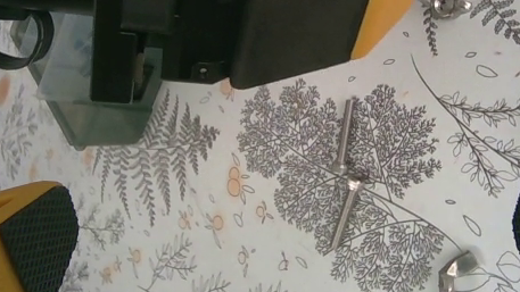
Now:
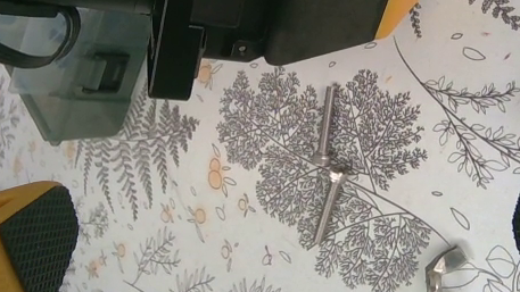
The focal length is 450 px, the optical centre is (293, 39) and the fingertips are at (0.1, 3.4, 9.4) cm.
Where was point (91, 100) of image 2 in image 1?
[114, 108]
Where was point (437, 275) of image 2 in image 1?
[450, 278]
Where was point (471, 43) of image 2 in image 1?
[484, 61]
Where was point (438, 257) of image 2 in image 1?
[450, 262]
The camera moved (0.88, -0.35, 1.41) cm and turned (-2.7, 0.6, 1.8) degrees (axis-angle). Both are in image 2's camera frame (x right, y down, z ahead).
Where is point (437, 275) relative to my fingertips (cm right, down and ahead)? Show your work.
Same point in image 1: (450, 278)
Lens distortion: small
With the camera's turn undone = (450, 278) rotated by (2.7, -0.6, -1.8) degrees = (448, 246)
Parallax in y = 246 − 275 = -29 px
Pixels from centre = 246 − 39 = 207 px
Depth = (focal length × move down − pixels from centre × move ahead) ÷ parallax = (450 × (-0.35) − 207 × 1.41) ÷ (-29) = (-157.5 − 291.87) ÷ (-29) = -449.37 ÷ (-29) = 15.5 cm
Right of the camera = (x − centre x) × depth ÷ focal length = (437 − 293) × 15.5 ÷ 450 = 5.0 cm
Down from the camera = (y − centre y) × depth ÷ focal length = (275 − 39) × 15.5 ÷ 450 = 8.1 cm
From the fingertips = (right, down, depth) − fingertips = (5.0, 8.1, 15.5) − (0.1, 3.4, 9.4) = (4.9, 4.7, 6.1) cm
If I closed now, would that point be between the fingertips? no
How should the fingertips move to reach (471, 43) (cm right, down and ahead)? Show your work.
Same point in image 1: (484, 61)
Lens distortion: small
With the camera's turn undone = (484, 61) rotated by (2.7, -0.6, -1.8) degrees = (479, 34)
Parallax in y = 34 − 43 = -9 px, too small to triangulate
Depth by eye ≈ 16.5 cm
Right of the camera = (x − centre x) × depth ÷ focal length = (471 − 293) × 16.5 ÷ 450 = 6.5 cm
Down from the camera = (y − centre y) × depth ÷ focal length = (43 − 39) × 16.5 ÷ 450 = 0.1 cm
From the fingertips = (right, down, depth) − fingertips = (6.5, 0.1, 16.5) − (0.1, 3.4, 9.4) = (6.4, -3.3, 7.1) cm
If I closed now, would that point be between the fingertips? no
